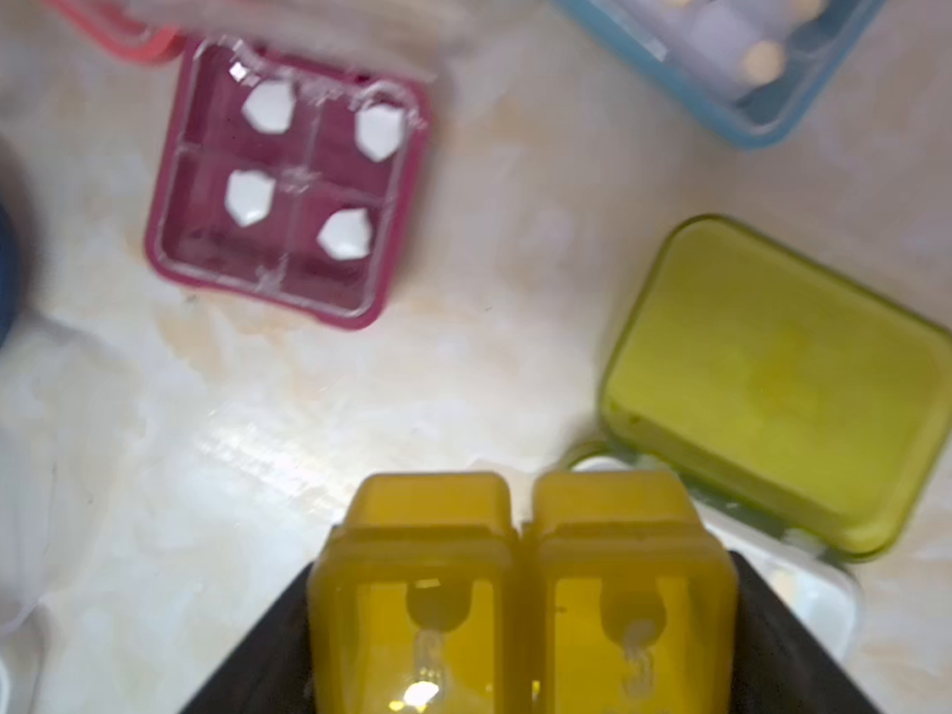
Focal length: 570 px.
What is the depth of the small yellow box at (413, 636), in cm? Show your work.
True size ≈ 2.8 cm
Endpoints: (311, 644), (517, 629)
Size in the image = √((517 - 311)² + (644 - 629)²) = 207 px
Distance = focal length × true size / size in the image = 570 × 2.8 / 207 = 7.7 cm
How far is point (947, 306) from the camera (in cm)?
17.9
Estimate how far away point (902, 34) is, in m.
0.175
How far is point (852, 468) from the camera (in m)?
0.177
